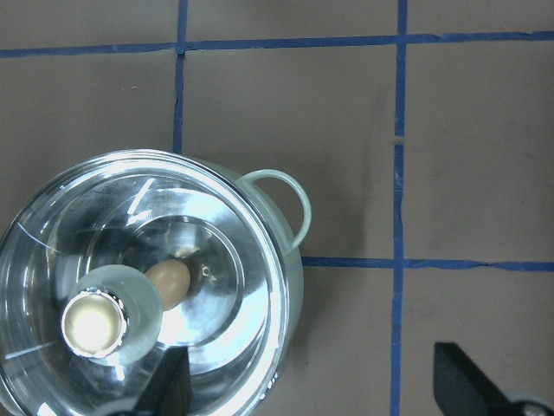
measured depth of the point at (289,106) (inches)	17.1
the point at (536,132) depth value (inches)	16.0
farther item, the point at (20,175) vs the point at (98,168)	point at (20,175)
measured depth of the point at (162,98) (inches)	17.6
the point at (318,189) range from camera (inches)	16.8
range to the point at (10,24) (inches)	18.5
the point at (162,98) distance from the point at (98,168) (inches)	6.3
